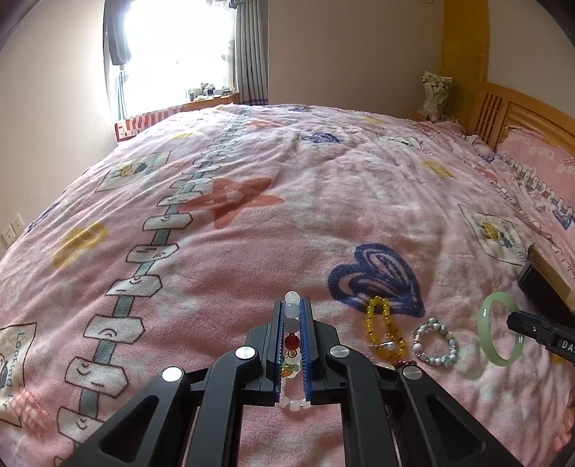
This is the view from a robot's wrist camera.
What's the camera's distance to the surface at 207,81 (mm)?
2043 mm from the camera.
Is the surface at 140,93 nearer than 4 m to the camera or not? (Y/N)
Y
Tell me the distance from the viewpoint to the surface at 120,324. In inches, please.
Estimated at 7.5 in.
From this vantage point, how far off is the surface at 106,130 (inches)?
It's about 53.2 in away.
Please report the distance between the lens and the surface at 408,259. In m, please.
Roughly 0.286 m.
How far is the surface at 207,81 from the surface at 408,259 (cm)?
The distance is about 264.3 cm.
